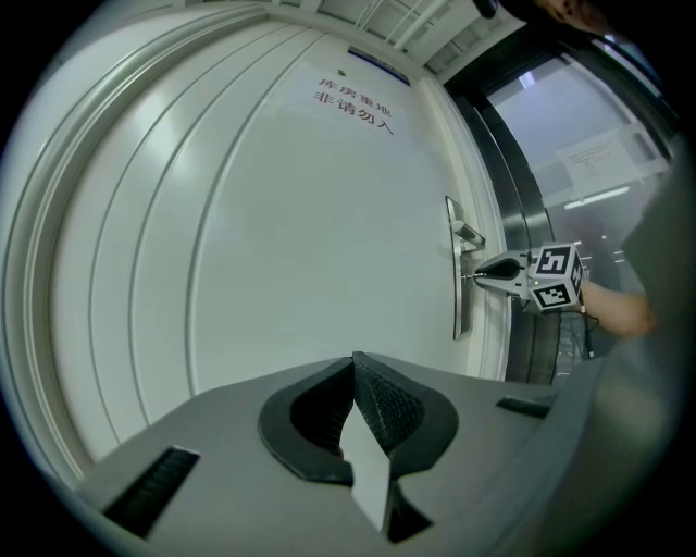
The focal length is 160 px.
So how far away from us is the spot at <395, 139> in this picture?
29.3cm
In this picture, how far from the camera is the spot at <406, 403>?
6.1cm
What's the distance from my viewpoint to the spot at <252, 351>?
14.9cm
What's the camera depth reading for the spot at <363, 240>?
22.5cm
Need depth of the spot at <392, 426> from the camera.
6.7cm
